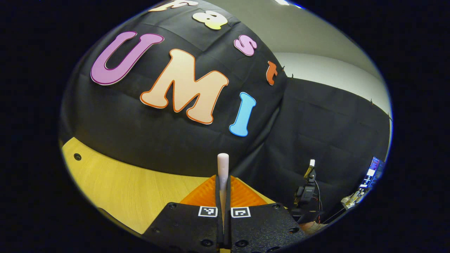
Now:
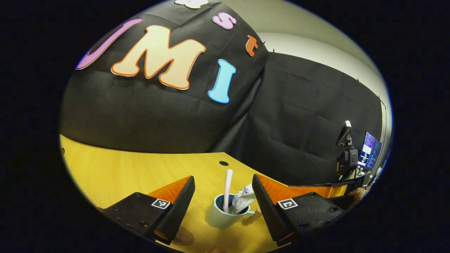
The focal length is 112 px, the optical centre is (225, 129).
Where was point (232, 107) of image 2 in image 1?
[250, 139]
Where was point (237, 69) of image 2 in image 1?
[257, 101]
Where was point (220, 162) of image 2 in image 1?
hidden
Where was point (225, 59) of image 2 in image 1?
[246, 92]
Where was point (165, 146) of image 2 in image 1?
[187, 169]
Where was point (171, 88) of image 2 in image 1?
[196, 122]
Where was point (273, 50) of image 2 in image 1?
[292, 76]
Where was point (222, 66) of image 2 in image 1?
[243, 99]
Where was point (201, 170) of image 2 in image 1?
hidden
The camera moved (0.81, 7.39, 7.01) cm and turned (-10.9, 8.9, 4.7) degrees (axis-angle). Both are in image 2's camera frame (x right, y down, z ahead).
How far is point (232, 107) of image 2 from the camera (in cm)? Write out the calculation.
Same point in image 1: (250, 139)
Lens distortion: small
Without the rotation = (250, 139) rotated by (10.9, -8.9, -4.7) degrees = (232, 116)
Parallax in y = 116 - 107 = 9 px, too small to triangulate
Depth by eye: about 71.5 cm
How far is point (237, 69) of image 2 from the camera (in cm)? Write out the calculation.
Same point in image 1: (257, 101)
Lens distortion: too large to triangulate
Depth by eye: about 63.8 cm
